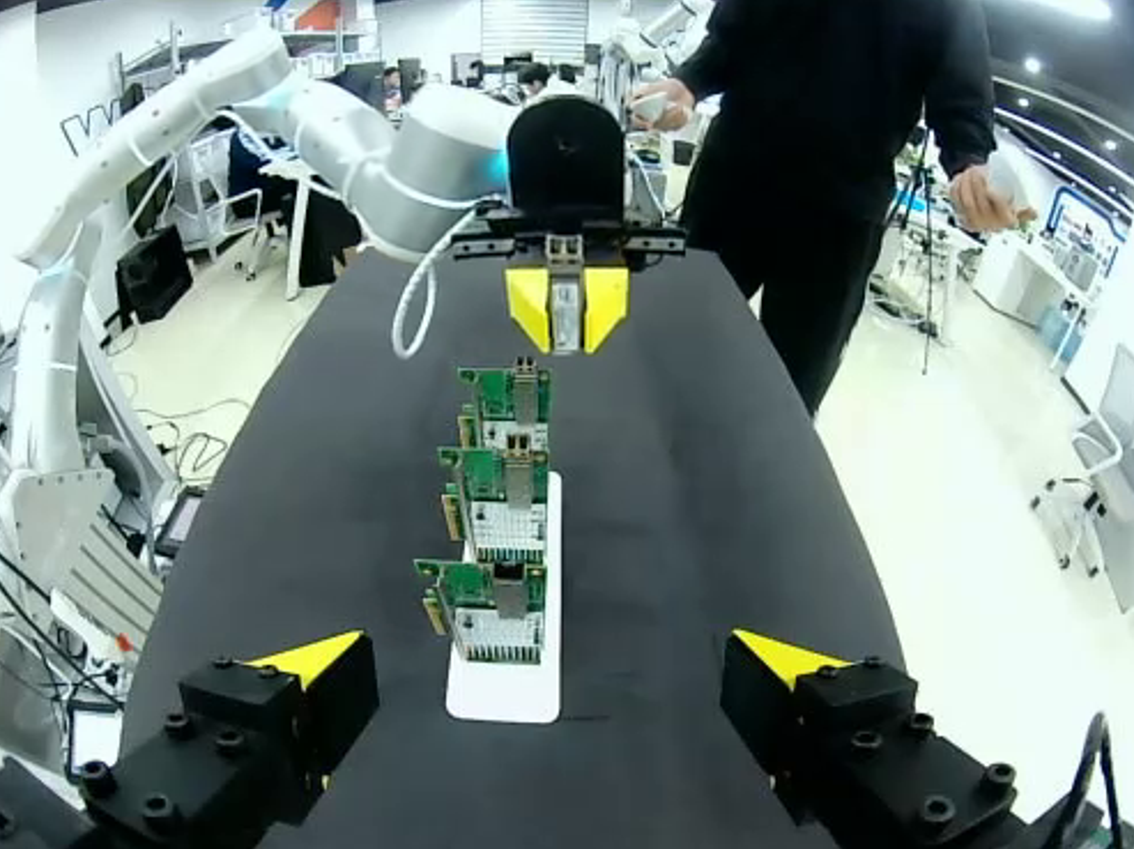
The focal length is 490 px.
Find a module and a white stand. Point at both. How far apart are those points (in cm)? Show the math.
Module: pixel (488, 606), depth ≈ 24.7 cm
White stand: pixel (484, 691), depth ≈ 31.6 cm
Offset across the image ≈ 8.6 cm
Depth offset = 31.6 − 24.7 = 6.9 cm
Total distance = √(offset across the image² + depth offset²) = √(8.6² + 6.9²) = 11.0 cm
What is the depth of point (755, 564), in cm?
39.2
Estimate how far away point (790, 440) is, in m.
0.49
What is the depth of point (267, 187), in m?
2.19
